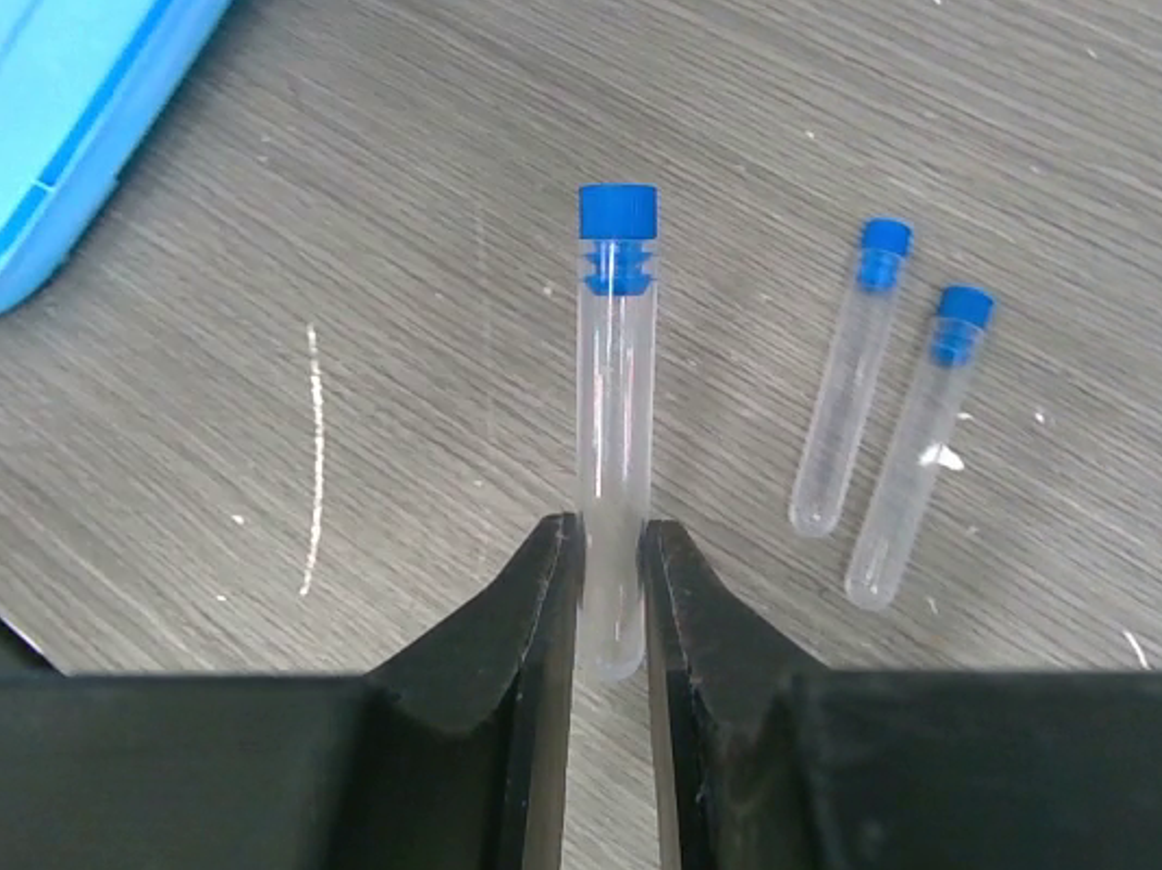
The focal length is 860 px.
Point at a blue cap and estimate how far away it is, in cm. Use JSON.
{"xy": [614, 209], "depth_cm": 13.2}
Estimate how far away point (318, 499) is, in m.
0.246
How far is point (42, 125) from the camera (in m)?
0.272
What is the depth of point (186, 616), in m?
0.248
